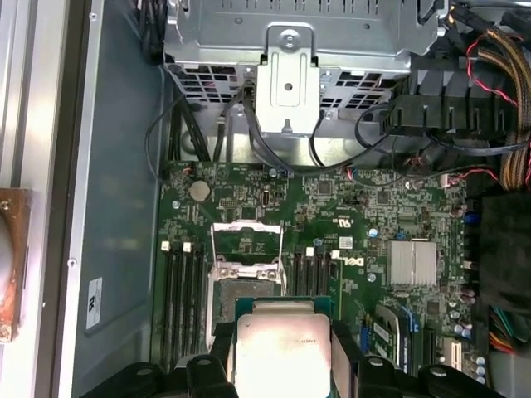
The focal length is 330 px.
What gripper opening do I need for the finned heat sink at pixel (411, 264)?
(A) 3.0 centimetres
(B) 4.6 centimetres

(B)

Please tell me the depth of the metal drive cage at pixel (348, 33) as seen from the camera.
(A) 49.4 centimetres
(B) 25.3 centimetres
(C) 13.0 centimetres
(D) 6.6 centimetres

(B)

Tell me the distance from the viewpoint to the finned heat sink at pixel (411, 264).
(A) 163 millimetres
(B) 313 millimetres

(B)

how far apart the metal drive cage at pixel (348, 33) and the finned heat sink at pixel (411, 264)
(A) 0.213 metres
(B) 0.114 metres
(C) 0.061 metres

(A)

